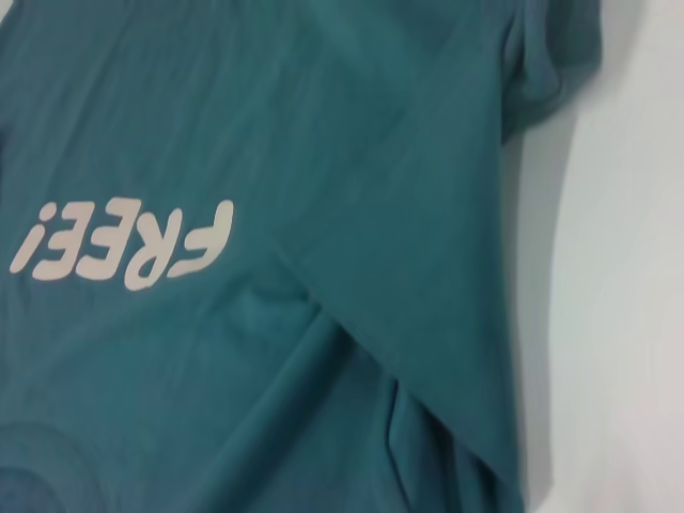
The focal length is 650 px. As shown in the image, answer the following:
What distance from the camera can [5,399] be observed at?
386 mm

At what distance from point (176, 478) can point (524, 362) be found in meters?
0.168

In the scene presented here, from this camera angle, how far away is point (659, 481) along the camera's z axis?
0.214m

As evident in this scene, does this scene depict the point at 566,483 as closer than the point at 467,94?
Yes

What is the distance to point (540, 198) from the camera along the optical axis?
27.8cm

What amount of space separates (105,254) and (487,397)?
0.259m

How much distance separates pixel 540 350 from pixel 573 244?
0.046 metres

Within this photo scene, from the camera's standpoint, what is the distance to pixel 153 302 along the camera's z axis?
36.2 cm

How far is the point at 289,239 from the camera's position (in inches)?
12.97

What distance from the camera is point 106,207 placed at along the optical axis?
0.418m

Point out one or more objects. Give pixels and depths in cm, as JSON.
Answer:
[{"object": "lettering", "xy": [113, 237], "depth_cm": 40.2}]

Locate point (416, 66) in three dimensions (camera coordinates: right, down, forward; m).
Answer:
(0.035, -0.101, 0.340)

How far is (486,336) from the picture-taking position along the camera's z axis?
0.256 metres

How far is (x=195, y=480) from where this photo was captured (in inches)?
11.71

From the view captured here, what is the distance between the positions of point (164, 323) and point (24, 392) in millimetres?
104

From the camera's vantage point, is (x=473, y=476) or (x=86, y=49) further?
(x=86, y=49)

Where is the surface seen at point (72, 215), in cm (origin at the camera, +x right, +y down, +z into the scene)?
(-18.4, -2.9, 43.2)

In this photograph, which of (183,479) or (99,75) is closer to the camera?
(183,479)
